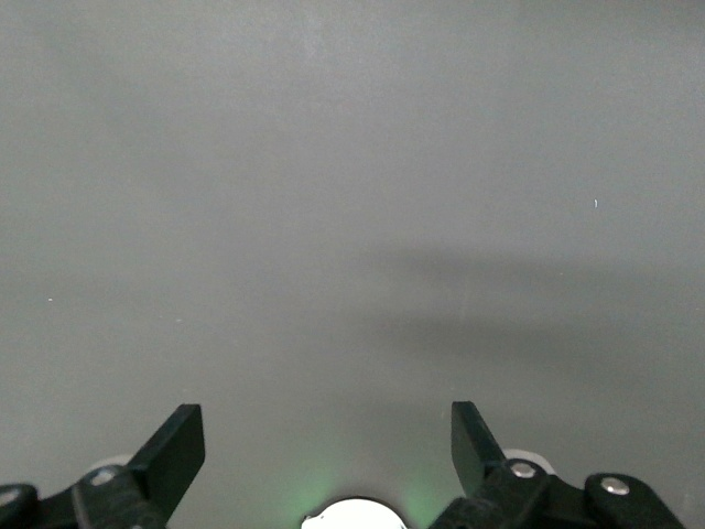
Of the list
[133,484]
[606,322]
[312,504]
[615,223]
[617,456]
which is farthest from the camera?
[312,504]

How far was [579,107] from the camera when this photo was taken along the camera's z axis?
0.461 metres

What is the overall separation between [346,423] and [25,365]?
0.478 m

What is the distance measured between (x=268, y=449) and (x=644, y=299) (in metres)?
0.549

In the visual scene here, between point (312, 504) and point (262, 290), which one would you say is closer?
point (262, 290)

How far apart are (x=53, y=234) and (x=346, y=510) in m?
0.569

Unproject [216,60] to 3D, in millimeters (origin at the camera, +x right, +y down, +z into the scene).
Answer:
(-157, -236, 478)

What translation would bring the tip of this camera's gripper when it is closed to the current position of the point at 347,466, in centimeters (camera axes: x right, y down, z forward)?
(-0.2, 23.0, 46.5)

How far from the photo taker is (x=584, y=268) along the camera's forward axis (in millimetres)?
514

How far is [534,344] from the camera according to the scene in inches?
21.56

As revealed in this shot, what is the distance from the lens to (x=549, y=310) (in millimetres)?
533

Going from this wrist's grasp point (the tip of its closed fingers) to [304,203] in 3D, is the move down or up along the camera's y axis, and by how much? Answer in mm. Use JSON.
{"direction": "up", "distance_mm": 142}

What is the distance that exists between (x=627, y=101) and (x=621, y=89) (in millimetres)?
15

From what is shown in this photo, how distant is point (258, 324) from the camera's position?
0.572 m

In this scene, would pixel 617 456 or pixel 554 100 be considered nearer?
pixel 554 100

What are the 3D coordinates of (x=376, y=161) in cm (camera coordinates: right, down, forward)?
(2.3, -12.5, 49.6)

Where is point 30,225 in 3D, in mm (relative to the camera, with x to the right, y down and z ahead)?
(-427, -58, 555)

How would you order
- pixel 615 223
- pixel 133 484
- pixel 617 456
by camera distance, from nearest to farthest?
pixel 133 484 < pixel 615 223 < pixel 617 456

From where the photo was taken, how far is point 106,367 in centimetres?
61.2

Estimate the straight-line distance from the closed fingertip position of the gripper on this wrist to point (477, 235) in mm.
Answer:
395

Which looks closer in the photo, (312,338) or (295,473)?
(312,338)

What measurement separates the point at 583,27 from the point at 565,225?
8.23 inches

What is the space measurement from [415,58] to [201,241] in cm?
33.6

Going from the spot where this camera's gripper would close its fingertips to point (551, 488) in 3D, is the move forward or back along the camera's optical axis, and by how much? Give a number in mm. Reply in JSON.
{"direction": "back", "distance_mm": 63}

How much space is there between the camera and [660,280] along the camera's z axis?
0.511 meters

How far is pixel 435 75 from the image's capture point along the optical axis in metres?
0.464

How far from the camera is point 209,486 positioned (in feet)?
2.171
